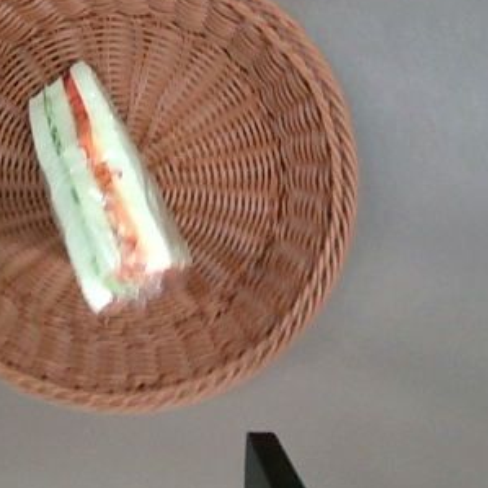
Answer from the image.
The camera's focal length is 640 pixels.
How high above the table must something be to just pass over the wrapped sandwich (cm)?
12.0
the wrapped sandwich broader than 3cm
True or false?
true
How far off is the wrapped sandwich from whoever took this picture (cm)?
33.1
